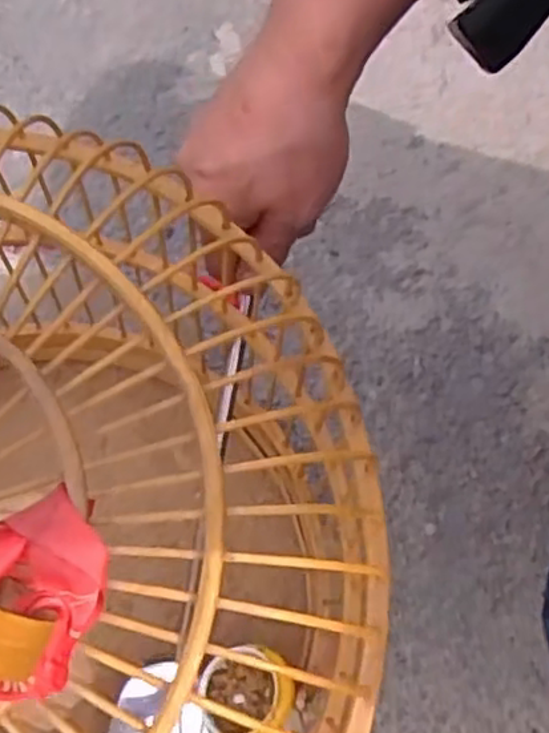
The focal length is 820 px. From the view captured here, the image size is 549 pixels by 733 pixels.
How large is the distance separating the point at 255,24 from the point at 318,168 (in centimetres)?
44.4

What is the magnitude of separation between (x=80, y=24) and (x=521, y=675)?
0.636 meters

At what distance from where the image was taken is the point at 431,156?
70.0 centimetres

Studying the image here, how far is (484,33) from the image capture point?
35.4 cm

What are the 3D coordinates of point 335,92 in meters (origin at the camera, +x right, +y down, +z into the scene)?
(0.025, -0.115, 0.347)

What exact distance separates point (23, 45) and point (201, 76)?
158 mm

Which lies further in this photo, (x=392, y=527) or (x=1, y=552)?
(x=392, y=527)

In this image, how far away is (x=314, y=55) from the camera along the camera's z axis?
1.110 feet

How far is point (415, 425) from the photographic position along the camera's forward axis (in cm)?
60.3

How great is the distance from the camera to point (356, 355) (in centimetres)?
61.8

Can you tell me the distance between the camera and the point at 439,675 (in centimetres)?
54.4

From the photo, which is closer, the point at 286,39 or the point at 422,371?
the point at 286,39

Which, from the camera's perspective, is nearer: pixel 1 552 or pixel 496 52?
pixel 1 552

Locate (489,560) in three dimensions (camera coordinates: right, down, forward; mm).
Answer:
(147, 133, 568)

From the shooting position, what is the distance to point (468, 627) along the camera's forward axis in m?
0.554

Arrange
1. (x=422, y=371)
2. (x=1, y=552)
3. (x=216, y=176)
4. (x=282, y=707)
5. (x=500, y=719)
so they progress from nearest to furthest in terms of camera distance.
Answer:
(x=1, y=552), (x=216, y=176), (x=282, y=707), (x=500, y=719), (x=422, y=371)

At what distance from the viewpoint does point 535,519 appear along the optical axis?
0.575 metres

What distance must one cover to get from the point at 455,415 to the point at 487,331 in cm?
7.3

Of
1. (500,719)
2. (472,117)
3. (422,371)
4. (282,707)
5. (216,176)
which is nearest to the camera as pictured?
(216,176)

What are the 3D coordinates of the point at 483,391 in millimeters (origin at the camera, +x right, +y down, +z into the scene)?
(154, 19, 617)

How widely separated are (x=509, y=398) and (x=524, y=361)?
0.107ft

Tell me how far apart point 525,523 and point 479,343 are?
0.138m

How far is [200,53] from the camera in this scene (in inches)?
28.41
